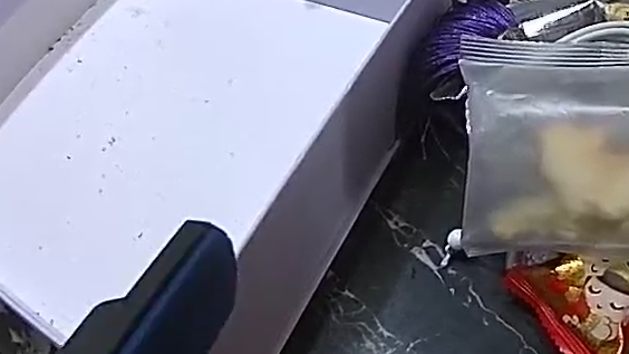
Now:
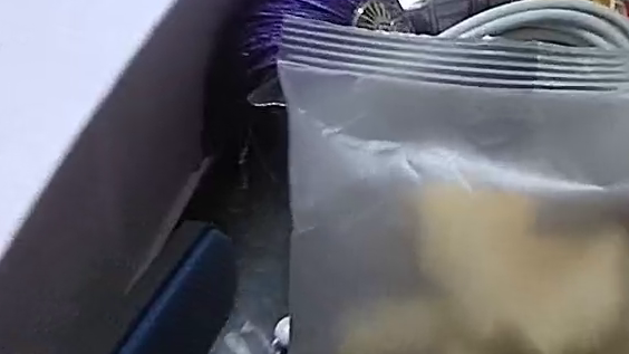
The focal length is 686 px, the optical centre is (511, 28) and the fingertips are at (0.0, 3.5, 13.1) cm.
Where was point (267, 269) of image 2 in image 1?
[440, 208]
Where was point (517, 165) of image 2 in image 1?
[596, 108]
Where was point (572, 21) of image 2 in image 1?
[627, 34]
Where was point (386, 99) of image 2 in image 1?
[521, 76]
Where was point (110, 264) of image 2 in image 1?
[341, 201]
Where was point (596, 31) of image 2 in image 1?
out of view
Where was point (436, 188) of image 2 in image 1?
[552, 122]
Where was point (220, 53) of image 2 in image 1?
[408, 71]
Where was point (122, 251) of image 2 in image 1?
[347, 200]
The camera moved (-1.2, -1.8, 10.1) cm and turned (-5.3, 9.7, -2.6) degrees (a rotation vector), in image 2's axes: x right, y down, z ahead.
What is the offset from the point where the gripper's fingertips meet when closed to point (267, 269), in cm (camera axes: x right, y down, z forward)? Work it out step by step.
Match in image 1: (440, 208)
Lens distortion: too large to triangulate
Estimated depth ≈ 16.4 cm
Right of the camera ≈ -6.4 cm
Down from the camera ≈ 6.3 cm
Offset = (right, down, depth) - fingertips = (-6.4, 6.3, 16.4) - (0.0, 3.5, 13.1) = (-6.4, 2.8, 3.3) cm
Is that point where the fingertips would close? no
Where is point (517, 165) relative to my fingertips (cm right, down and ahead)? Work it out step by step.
Match in image 1: (596, 108)
Lens distortion: small
Corrected for the turn = (596, 108) rotated by (5.3, -9.7, 2.6) degrees = (477, 45)
Disparity in y = 45 - 165 = -120 px
Pixels from centre = 45 - 28 = 17 px
Depth = (focal length · move down - pixels from centre · move ahead) / disparity = (686 · (-1.8) - 17 · 10.1) / (-120) = (-1234.8 - 171.7) / (-120) = -1406.5 / (-120) = 11.7 cm
Right of the camera = (x - centre x) · depth / focal length = (517 - 511) · 11.7 / 686 = 0.1 cm
Down from the camera = (y - centre y) · depth / focal length = (165 - 28) · 11.7 / 686 = 2.3 cm
Offset = (right, down, depth) - fingertips = (0.1, 2.3, 11.7) - (0.0, 3.5, 13.1) = (0.1, -1.2, -1.4) cm
Is that point where the fingertips would close? maybe
